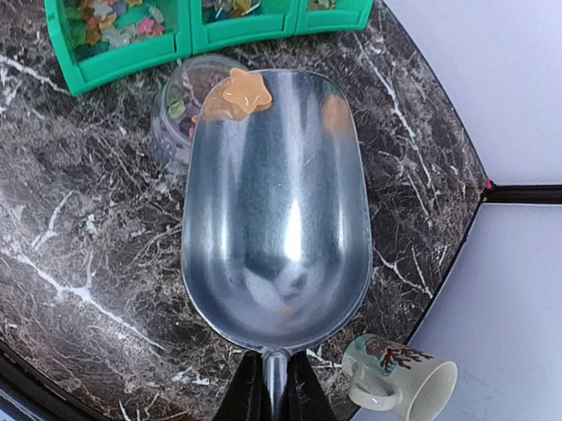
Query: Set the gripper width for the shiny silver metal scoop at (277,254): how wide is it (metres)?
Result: around 0.065 m
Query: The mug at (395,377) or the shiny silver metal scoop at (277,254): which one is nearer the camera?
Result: the shiny silver metal scoop
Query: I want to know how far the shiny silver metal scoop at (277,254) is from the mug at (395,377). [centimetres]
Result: around 28.3 cm
